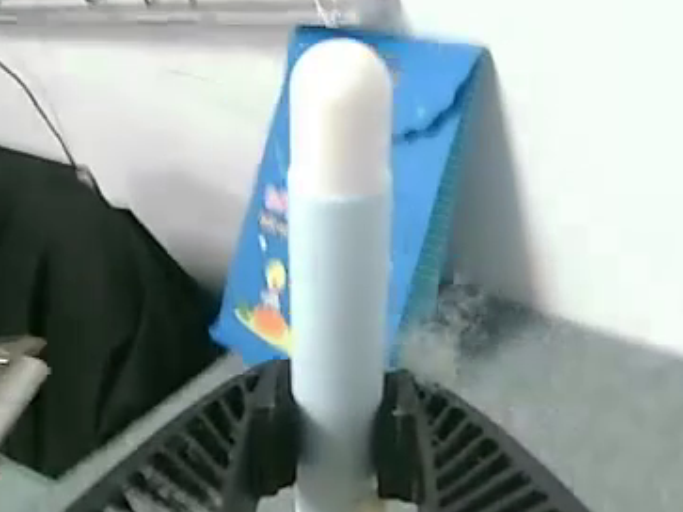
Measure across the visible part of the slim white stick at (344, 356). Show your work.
Real span ≈ 1.3 cm
Edges: (292, 356), (384, 356)
Span in the image = 384 − 292 = 92 px
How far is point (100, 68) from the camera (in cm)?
106.5
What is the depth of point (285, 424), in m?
0.118
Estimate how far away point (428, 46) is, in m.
0.585
